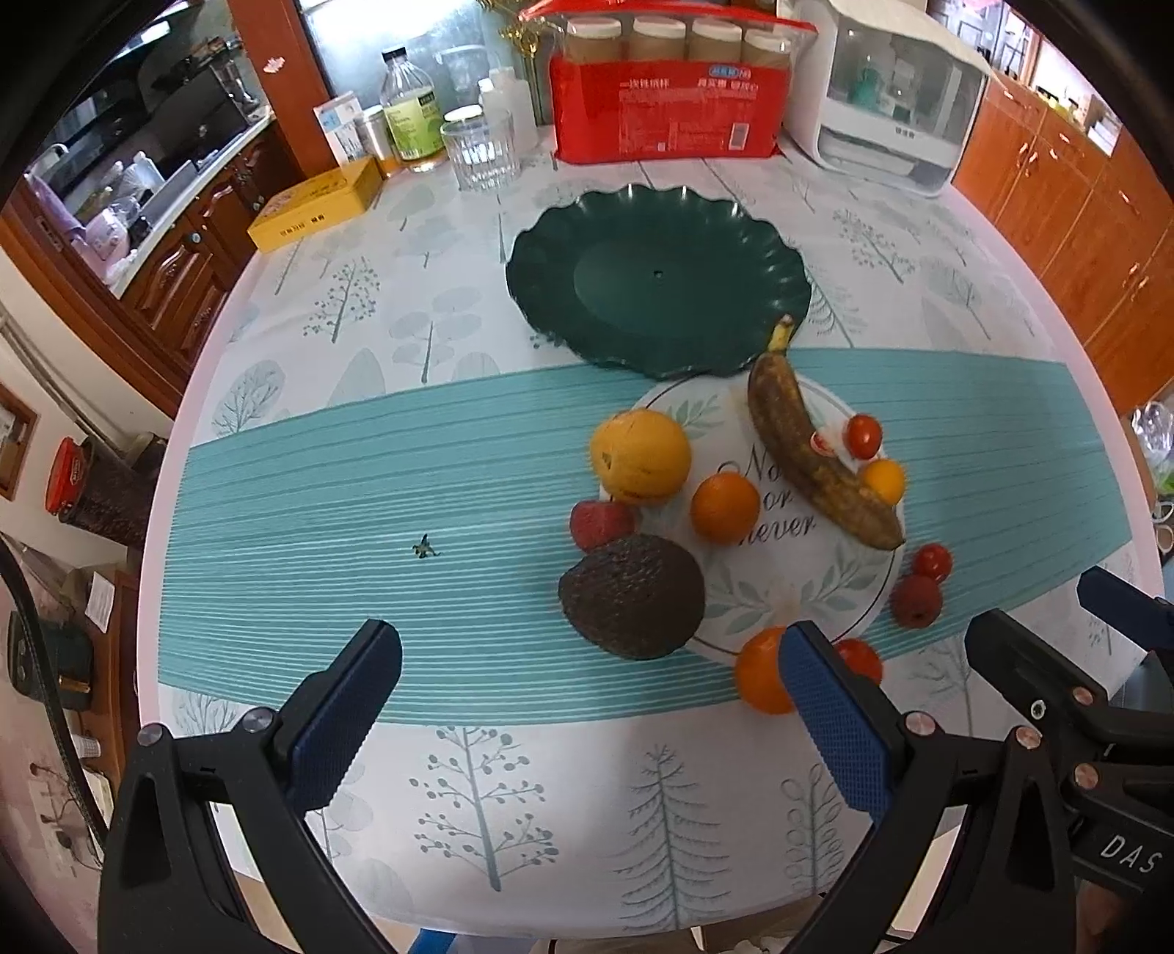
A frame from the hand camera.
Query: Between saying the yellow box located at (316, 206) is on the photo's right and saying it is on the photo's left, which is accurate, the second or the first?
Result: the second
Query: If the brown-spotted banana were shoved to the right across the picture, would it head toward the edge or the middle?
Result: the edge
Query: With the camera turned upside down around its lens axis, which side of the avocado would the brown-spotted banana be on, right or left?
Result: left
